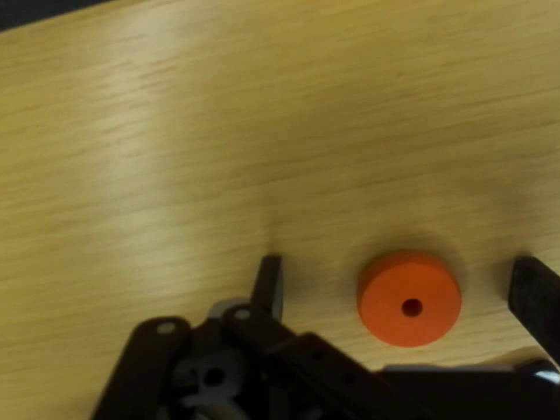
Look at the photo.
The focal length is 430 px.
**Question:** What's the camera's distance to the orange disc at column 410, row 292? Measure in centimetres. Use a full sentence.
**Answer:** From the viewpoint of this photo, the orange disc at column 410, row 292 is 15.0 centimetres away.

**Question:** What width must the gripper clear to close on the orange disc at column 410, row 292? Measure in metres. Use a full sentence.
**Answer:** From the image, the width of the orange disc at column 410, row 292 is estimated at 0.036 metres.

